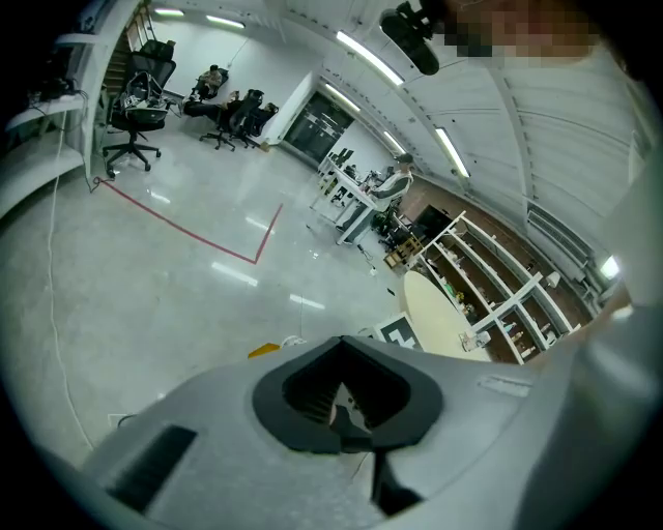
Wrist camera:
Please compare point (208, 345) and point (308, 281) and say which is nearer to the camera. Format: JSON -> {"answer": "point (208, 345)"}
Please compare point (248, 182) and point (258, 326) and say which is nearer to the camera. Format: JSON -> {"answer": "point (258, 326)"}
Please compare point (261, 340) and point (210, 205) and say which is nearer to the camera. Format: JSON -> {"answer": "point (261, 340)"}
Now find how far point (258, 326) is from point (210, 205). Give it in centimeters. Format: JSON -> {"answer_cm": 112.2}
